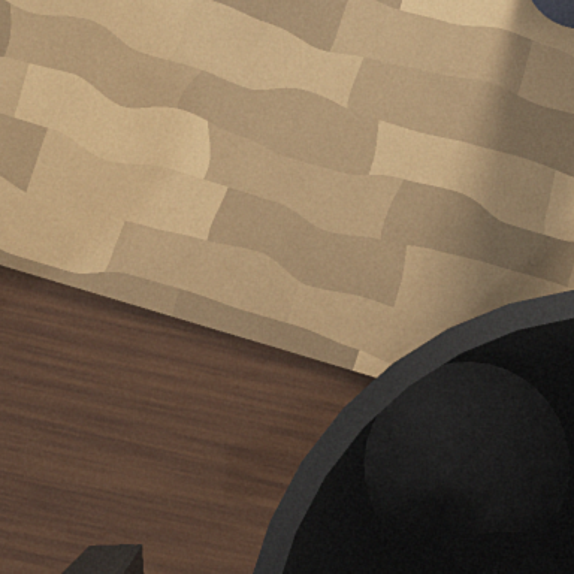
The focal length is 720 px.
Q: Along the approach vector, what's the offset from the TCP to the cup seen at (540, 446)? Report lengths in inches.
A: 1.4 inches
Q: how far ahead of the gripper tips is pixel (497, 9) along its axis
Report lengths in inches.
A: 2.1 inches
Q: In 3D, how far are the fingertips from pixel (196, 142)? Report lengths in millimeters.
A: 107 millimeters
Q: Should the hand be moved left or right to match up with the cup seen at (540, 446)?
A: right
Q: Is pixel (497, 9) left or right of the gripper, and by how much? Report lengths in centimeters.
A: 4.6 centimeters to the right
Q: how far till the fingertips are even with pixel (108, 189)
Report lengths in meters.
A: 0.047 meters
